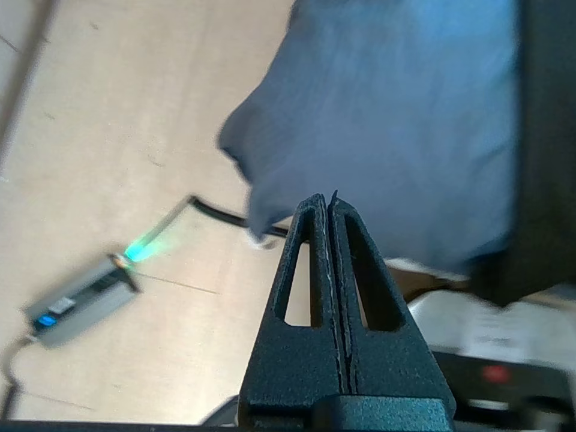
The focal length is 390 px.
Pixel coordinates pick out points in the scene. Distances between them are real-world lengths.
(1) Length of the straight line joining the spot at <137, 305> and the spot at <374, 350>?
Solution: The distance of the spot at <137, 305> from the spot at <374, 350> is about 92.1 cm.
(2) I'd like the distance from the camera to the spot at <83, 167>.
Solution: Along the camera's viewing axis, the spot at <83, 167> is 94.9 cm out.
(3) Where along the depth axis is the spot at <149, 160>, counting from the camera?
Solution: In camera coordinates, the spot at <149, 160> has a depth of 94.6 cm.
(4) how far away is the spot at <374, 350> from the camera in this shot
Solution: From where the picture was taken, the spot at <374, 350> is about 7.6 cm away.
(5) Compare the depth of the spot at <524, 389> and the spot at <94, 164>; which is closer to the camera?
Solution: Checking the spot at <524, 389> against the spot at <94, 164>, the one with less depth is the spot at <524, 389>.
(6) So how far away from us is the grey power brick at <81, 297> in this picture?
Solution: The image puts the grey power brick at <81, 297> at a depth of 87.2 cm.
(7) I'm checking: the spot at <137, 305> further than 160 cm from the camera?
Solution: No
